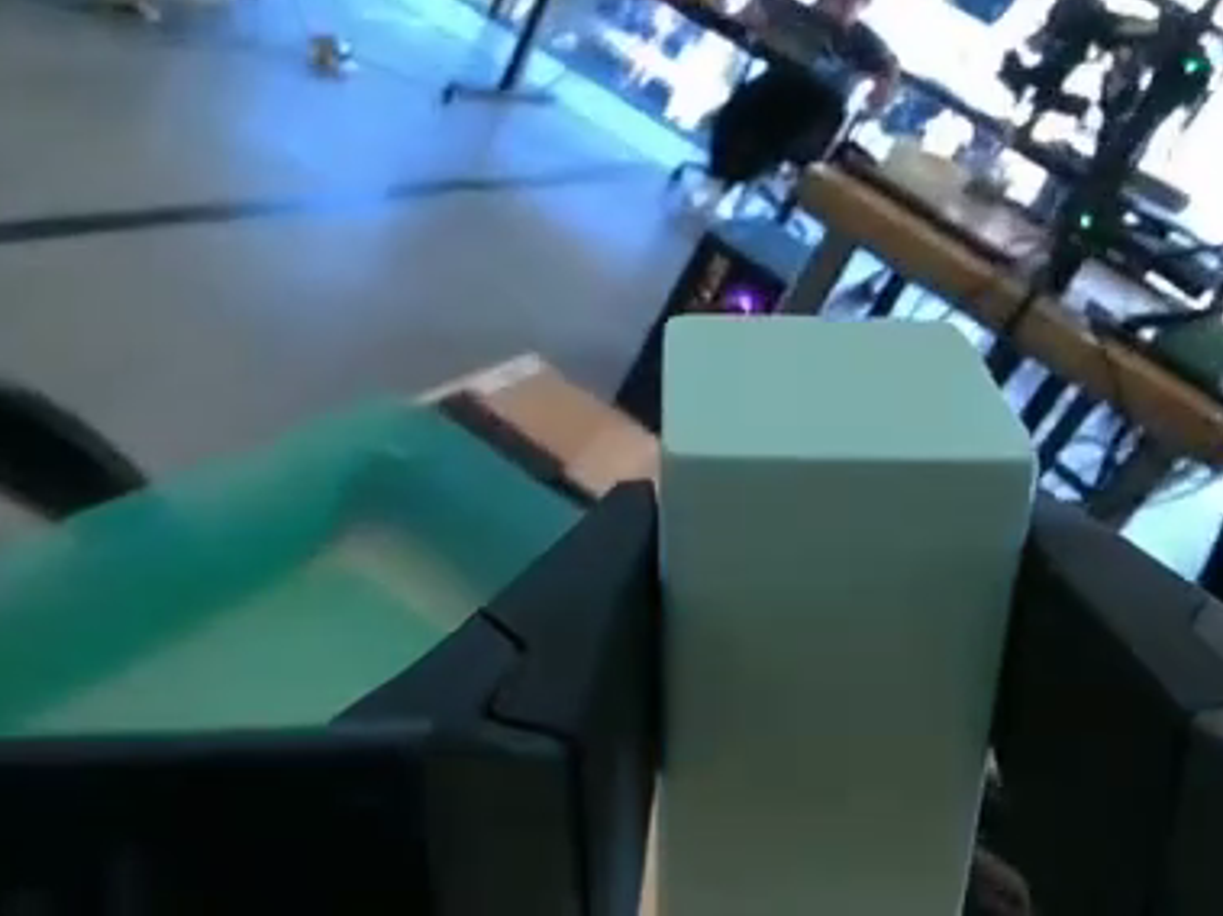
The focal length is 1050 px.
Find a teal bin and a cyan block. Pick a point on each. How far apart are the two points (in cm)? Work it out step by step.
Teal bin: at (217, 607), depth ≈ 31.6 cm
Cyan block: at (847, 443), depth ≈ 8.4 cm
Difference across the image ≈ 17.5 cm
Depth difference = 31.6 - 8.4 = 23.2 cm
Distance = √(difference across the image² + depth difference²) = √(17.5² + 23.2²) = 29.1 cm
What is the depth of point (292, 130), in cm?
295.2
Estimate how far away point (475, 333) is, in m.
2.449
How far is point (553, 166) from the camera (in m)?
3.797
